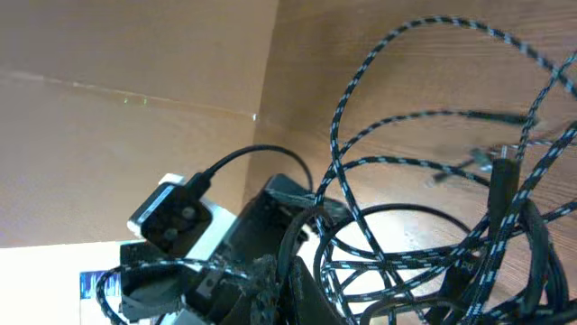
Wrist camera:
Which is the more faraway one, the spot at pixel 292,116 or the spot at pixel 217,210?

The spot at pixel 292,116.

Tell me how far into the scene the spot at pixel 410,224 sits, measured from the camera.

~17.2 in.

Distance of the spot at pixel 277,182 from the lens?

~9.3 in.

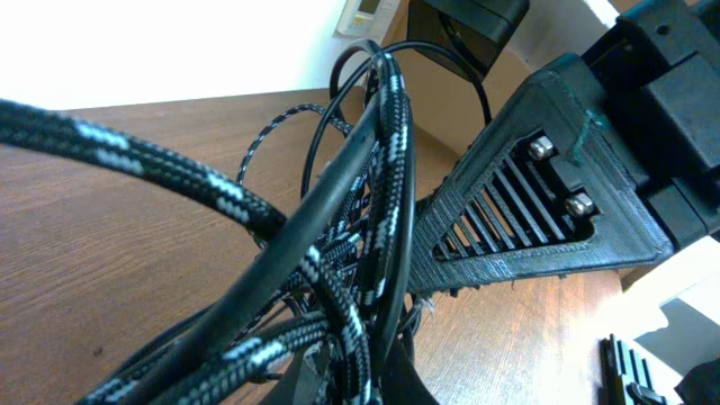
Which is the more faraway one, the spot at pixel 556,172 or the spot at pixel 236,152?

The spot at pixel 236,152.

Tell me how far into the scene the spot at pixel 281,105 sits, measured from the camera.

~28.1 in.

Distance of the spot at pixel 142,125 from the lens?

~19.0 in.

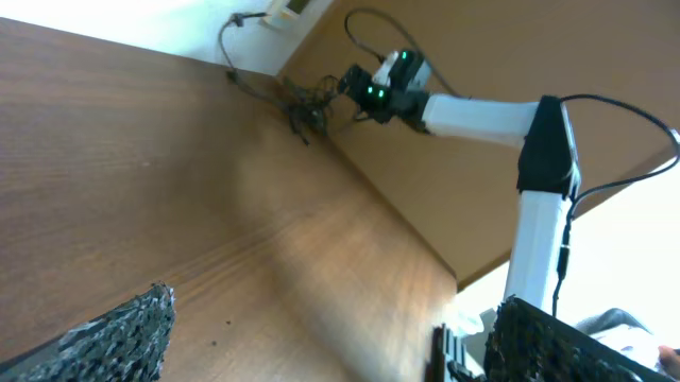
Which is the more faraway one, the spot at pixel 157,23 or the spot at pixel 528,252?

The spot at pixel 157,23.

Tell me how far into the scene the spot at pixel 71,341 sits, measured from the camera.

~2.6 in.

Distance of the spot at pixel 224,237 from the lens?

~16.8 in.

